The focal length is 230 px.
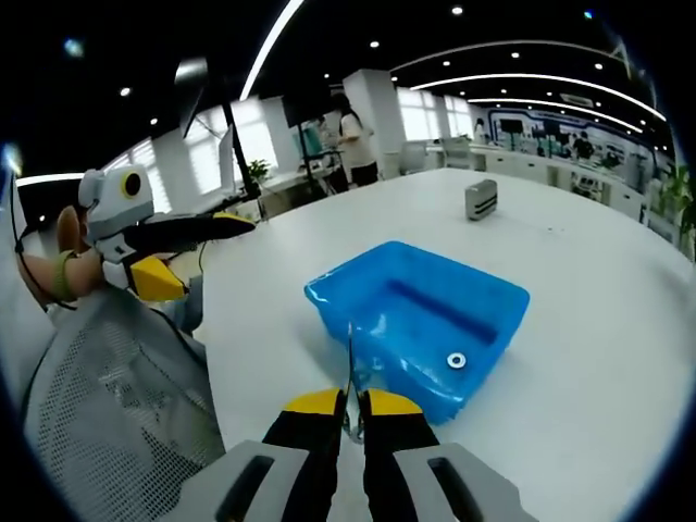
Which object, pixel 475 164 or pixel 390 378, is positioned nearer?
pixel 390 378

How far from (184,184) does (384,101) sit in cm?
361.2

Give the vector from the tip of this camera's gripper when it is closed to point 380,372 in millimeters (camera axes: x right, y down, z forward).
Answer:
(18, 10, 38)

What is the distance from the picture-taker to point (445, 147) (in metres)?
2.38

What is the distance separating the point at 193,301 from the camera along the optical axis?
75.0 centimetres

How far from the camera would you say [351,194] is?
2.472ft

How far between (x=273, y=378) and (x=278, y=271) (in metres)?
0.21

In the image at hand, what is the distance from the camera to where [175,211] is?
297.8cm

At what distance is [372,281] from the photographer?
256 millimetres

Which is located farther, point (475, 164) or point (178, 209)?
point (178, 209)

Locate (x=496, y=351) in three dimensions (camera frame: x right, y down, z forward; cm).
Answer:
(8.8, 4.4, 11.3)

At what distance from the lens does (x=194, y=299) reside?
29.71 inches

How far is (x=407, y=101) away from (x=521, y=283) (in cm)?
552.9

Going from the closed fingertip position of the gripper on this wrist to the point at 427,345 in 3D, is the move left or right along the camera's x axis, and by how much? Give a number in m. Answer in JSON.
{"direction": "right", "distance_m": 0.064}

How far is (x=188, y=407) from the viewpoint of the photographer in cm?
15.3

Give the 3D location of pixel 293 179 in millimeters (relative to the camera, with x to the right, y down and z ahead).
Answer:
(-525, -898, 1926)

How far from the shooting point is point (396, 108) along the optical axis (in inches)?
122.12

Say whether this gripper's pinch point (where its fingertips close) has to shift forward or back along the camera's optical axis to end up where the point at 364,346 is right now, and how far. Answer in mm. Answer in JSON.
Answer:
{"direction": "forward", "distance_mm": 33}

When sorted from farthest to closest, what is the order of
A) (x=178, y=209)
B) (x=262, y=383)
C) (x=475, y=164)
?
(x=178, y=209)
(x=475, y=164)
(x=262, y=383)

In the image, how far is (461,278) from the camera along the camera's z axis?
0.19m

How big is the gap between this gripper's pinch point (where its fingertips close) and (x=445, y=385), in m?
0.07

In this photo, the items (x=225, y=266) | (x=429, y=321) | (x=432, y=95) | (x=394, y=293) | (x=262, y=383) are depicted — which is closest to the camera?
(x=262, y=383)

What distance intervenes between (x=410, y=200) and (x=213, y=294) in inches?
20.29

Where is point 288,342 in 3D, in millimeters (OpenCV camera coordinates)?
(-64, 67, 228)

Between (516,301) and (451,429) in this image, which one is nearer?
(451,429)

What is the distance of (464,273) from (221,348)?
0.27m

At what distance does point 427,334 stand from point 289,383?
13.2 cm
